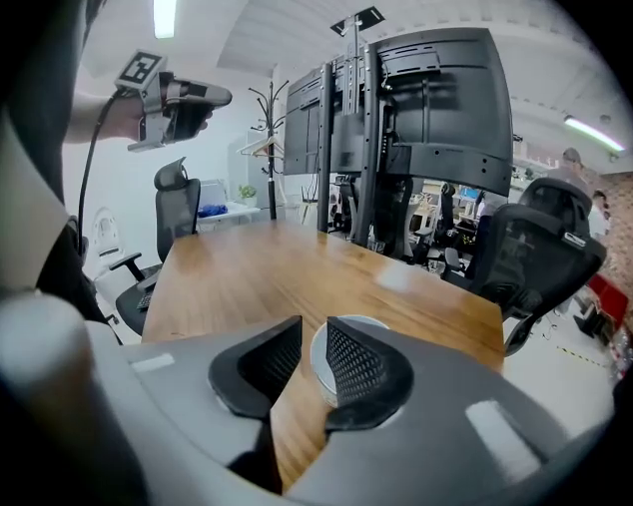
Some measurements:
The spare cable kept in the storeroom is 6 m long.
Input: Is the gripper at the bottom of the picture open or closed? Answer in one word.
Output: Open
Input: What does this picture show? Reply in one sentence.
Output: A wide-angle view of an office with a wooden table, black office chairs and the back of a large screen on a stand, seen past a gripper's two black fingers.
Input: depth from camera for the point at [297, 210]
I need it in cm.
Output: I'd estimate 226.1 centimetres.
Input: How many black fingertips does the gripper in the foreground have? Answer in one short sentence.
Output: The gripper has two black fingertips.
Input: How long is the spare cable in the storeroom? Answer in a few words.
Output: 6 m long
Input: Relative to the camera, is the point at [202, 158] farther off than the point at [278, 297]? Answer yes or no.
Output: Yes.
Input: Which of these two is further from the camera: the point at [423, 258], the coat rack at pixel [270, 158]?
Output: The point at [423, 258] sits farther back.
